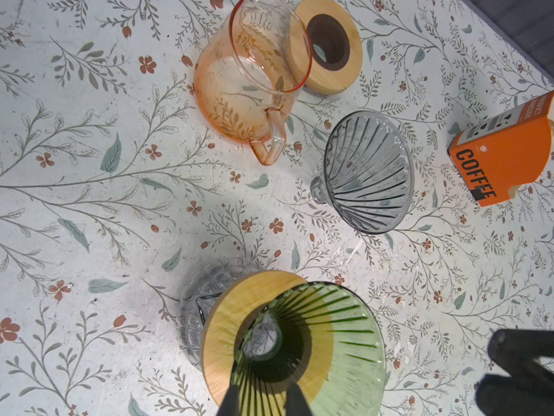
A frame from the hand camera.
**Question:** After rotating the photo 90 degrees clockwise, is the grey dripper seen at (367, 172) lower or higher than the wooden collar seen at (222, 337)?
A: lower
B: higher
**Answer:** A: lower

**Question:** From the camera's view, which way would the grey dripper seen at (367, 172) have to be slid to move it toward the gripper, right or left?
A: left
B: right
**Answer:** A: left

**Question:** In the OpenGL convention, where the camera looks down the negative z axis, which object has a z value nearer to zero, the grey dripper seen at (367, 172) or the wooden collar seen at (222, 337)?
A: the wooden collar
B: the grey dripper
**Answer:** A: the wooden collar

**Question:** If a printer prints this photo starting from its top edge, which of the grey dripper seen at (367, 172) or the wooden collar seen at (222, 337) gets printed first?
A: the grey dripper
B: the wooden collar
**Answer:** A: the grey dripper

